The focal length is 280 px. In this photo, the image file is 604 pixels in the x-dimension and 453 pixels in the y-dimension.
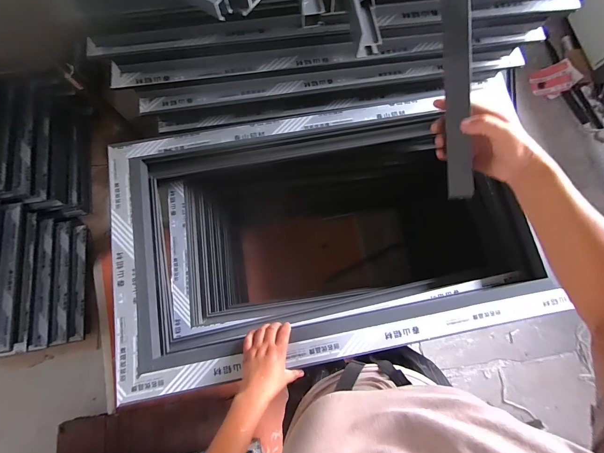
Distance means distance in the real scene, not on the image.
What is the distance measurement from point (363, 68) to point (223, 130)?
37.8 cm

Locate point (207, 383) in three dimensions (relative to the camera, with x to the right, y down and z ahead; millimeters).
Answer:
(-184, 305, 560)

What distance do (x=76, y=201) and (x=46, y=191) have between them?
0.477ft

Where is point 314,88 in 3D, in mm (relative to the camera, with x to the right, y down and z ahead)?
(32, -362, 736)

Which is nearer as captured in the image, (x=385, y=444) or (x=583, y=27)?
(x=385, y=444)

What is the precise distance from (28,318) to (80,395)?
0.59 m

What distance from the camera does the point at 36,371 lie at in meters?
1.37

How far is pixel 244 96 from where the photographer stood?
0.69 m

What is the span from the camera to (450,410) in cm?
29.1

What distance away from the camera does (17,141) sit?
1.11 meters

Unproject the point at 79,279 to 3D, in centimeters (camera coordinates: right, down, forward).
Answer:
(-104.7, 25.1, 135.4)

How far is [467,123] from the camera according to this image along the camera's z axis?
15.02 inches

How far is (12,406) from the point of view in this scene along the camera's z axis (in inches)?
54.70

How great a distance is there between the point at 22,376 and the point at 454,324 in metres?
1.87

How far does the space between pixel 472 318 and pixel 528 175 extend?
333mm

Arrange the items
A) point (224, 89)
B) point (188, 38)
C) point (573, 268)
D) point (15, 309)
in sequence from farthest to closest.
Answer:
point (15, 309) > point (224, 89) > point (188, 38) > point (573, 268)

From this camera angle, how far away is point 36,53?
1.16 meters

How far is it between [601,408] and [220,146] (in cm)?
72.0

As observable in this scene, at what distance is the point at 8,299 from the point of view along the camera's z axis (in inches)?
40.75

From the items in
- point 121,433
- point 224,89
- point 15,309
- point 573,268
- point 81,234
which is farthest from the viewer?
point 81,234

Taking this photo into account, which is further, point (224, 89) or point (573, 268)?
point (224, 89)

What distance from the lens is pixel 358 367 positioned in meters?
0.50

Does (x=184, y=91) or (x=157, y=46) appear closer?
(x=157, y=46)
